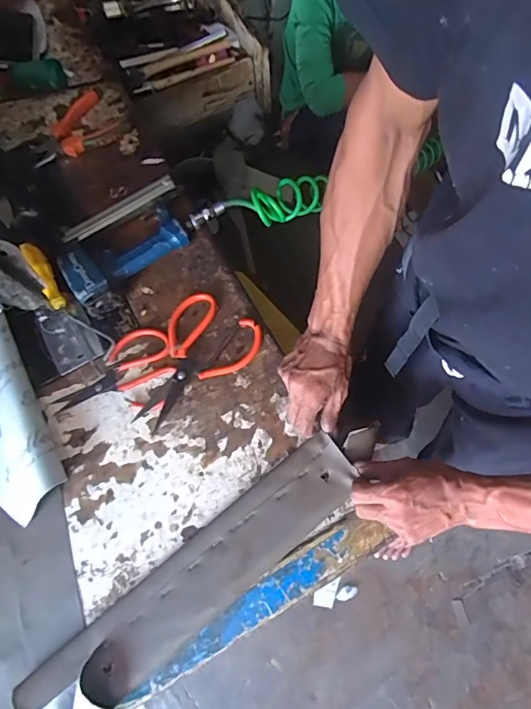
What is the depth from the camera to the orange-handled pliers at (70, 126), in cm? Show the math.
Edges: (33, 150), (101, 100)
True span across the line of sight ≈ 13.0 cm
Apparent span = √((101 - 33)² + (150 - 100)²) = 84 px
Focal length ≈ 480 px
Depth = focal length · true span / apparent span = 480 · 13.0 / 84 = 74.3 cm
